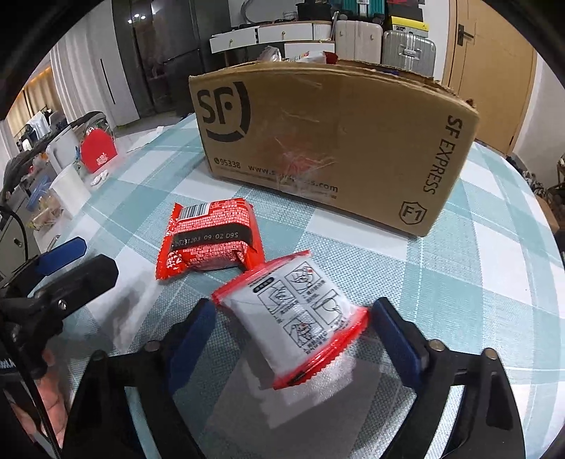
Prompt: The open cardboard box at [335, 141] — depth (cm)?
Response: 13.2 cm.

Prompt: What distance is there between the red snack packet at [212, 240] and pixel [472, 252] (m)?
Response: 0.224 m.

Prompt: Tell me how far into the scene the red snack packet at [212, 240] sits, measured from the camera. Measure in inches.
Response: 5.5 in.

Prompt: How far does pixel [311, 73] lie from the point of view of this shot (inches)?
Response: 4.0 in.

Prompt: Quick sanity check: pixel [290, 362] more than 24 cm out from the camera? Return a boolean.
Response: False

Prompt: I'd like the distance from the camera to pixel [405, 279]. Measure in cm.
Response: 14.5 cm.

